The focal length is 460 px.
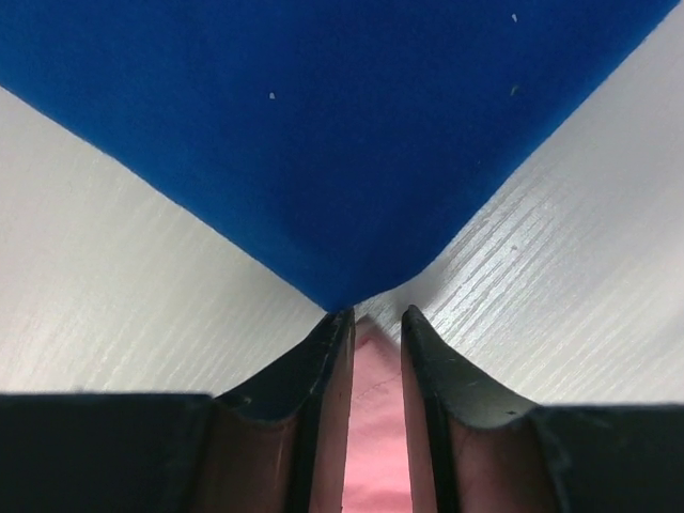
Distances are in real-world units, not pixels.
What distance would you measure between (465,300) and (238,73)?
9.4 cm

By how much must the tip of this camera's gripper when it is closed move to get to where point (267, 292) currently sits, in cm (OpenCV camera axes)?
(-3.4, -0.8, 0.1)

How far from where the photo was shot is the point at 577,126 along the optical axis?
0.398 feet

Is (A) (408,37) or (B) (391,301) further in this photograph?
(B) (391,301)

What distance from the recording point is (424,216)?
111 millimetres

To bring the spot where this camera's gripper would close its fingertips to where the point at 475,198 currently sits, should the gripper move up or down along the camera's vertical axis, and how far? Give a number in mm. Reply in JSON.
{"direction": "up", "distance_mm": 33}

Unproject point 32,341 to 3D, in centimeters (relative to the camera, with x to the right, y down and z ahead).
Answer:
(-10.5, 2.9, 16.4)

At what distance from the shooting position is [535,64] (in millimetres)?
95

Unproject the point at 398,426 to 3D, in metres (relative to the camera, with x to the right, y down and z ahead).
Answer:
(0.021, 0.063, 0.169)

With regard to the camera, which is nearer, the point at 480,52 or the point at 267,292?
the point at 480,52

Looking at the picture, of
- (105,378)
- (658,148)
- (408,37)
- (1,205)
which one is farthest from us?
(105,378)

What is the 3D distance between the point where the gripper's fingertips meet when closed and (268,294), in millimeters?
35

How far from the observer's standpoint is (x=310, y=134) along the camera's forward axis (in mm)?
104

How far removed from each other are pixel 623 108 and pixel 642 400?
105 mm

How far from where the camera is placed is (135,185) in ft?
0.451

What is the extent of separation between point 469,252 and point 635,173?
52 millimetres

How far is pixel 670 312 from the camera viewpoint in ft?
0.468

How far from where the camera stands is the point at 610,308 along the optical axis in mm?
144

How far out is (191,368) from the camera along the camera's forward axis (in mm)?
164

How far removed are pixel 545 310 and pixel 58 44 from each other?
0.487 feet

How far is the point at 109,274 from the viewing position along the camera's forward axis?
15.1 centimetres

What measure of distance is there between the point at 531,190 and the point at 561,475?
0.362 ft

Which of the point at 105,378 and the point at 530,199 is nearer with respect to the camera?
the point at 530,199

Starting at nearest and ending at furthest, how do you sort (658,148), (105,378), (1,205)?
(658,148)
(1,205)
(105,378)

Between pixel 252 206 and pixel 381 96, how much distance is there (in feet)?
0.131

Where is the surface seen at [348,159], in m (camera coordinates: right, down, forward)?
(0.002, -0.022, 0.106)

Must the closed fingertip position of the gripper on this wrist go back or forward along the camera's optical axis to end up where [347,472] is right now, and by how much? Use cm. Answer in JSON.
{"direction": "forward", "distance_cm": 3.2}
